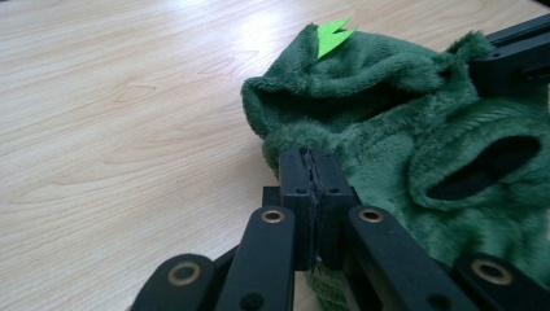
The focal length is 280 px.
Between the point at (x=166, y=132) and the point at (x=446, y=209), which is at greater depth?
The point at (x=166, y=132) is farther.
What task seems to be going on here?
Black grippers seem to be handling a soft green fabric item, perhaps to fold or straighten it.
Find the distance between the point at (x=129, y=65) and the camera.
Close to 24.1 centimetres.
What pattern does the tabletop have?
Light wood grain
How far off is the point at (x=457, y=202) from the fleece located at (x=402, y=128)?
Somewhere around 4.5 centimetres.
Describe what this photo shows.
A fuzzy dark green fabric item with a bright green jagged piece on it lies bunched up on a light wood-grain surface. Black gripper jaws reach in from the bottom of the view, and another black mechanical part touches the fabric at the upper right.
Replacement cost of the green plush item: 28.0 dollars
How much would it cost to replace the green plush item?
It would cost 28.0 dollars to replace.
